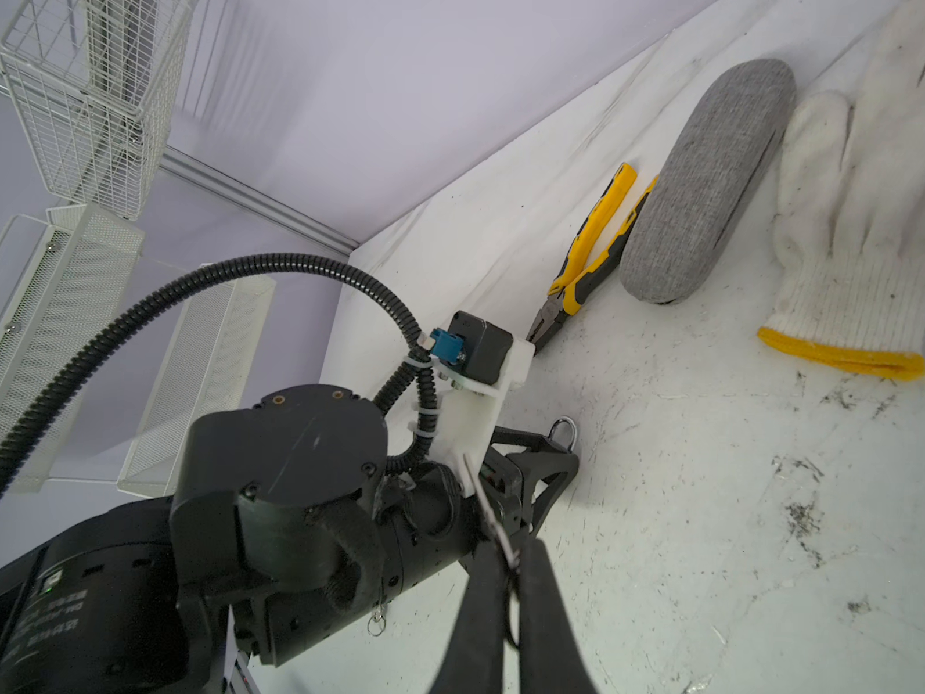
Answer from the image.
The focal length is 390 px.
Could you estimate how far the grey case located at (709, 181) is from the camera?
=> 24.7cm
Measured side to side, is the grey case located at (709, 181) larger than 8cm?
=> no
Tell me the distance between the grey case located at (709, 181) and the glove located at (881, 198).
=> 8.3cm
